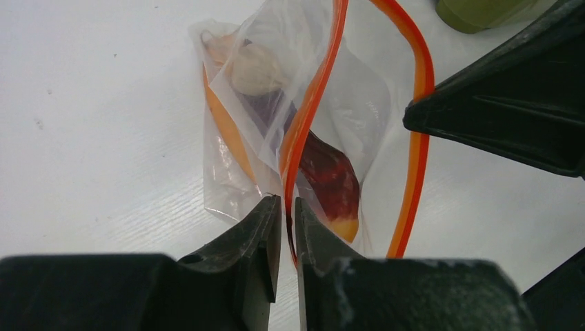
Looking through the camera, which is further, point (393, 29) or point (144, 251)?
point (393, 29)

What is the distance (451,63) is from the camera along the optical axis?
0.395 meters

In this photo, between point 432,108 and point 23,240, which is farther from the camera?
point 23,240

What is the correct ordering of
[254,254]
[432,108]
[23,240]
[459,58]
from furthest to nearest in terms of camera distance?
[459,58], [23,240], [432,108], [254,254]

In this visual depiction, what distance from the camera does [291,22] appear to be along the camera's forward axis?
1.188 feet

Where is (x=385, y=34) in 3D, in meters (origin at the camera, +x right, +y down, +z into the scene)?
(0.116, -0.175, 0.386)

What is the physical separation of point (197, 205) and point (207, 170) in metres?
0.039

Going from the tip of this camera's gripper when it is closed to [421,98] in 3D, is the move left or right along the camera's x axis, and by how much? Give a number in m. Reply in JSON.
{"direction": "right", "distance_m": 0.073}

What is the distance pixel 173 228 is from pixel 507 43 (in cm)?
31.1

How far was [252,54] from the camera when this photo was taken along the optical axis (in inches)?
13.18

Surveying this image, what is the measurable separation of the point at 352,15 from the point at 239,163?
23.9 cm

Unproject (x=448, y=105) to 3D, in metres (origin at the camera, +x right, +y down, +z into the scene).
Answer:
(0.077, -0.032, 0.151)

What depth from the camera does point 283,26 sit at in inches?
14.15

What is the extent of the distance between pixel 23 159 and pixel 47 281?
0.363 m

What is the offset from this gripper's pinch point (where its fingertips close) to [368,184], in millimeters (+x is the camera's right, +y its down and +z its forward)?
(90, 2, 203)

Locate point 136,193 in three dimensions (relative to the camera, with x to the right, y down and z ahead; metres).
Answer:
(-0.167, 0.025, 0.311)

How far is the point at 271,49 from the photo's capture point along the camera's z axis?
1.137 ft

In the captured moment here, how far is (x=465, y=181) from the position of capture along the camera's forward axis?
1.227ft

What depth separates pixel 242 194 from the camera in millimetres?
329

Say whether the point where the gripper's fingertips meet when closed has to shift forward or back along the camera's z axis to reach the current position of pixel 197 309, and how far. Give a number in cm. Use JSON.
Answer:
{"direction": "back", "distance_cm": 10.2}

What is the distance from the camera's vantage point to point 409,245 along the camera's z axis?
350mm

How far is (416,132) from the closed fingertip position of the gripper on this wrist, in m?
0.093

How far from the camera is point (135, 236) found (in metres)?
0.305

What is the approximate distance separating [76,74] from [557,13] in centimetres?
39.8

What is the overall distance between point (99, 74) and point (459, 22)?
17.38 inches

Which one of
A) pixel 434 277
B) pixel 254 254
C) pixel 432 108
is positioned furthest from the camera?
pixel 432 108

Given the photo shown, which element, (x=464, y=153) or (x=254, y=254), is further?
(x=464, y=153)
